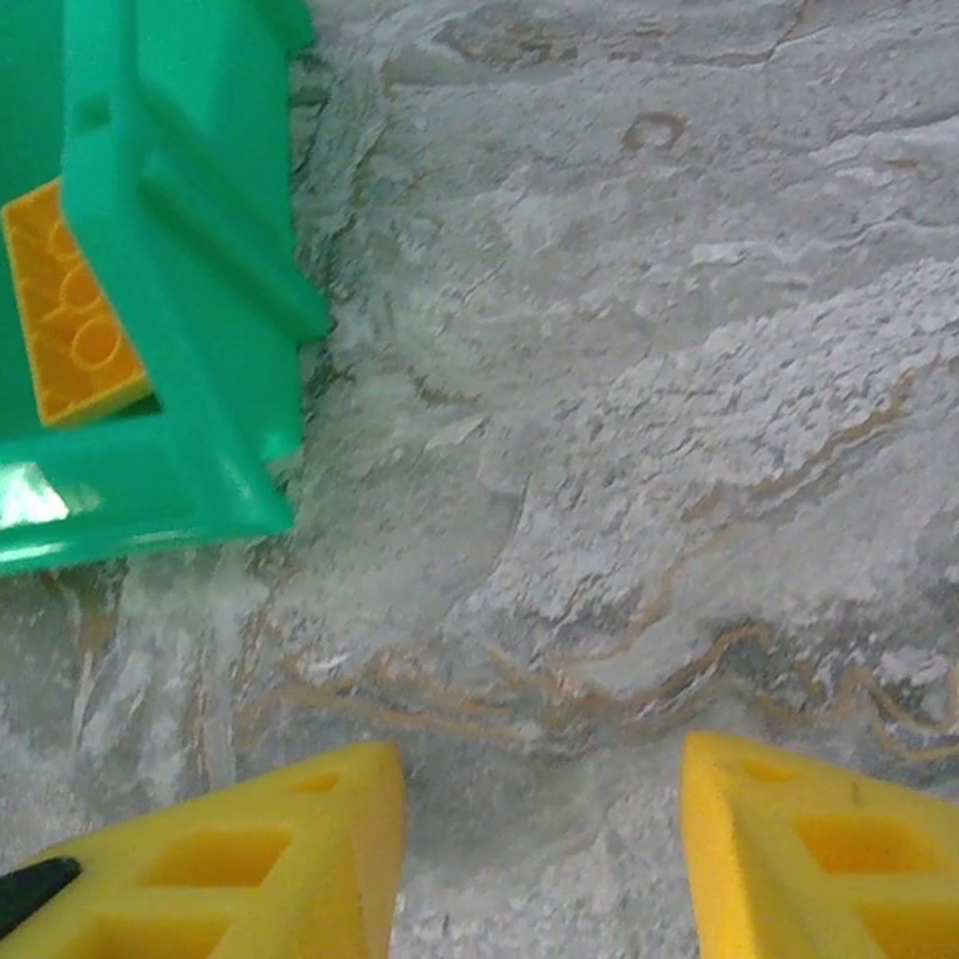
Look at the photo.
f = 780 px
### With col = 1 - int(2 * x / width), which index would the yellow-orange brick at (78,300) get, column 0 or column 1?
column 1

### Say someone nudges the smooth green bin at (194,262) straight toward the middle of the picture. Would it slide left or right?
right

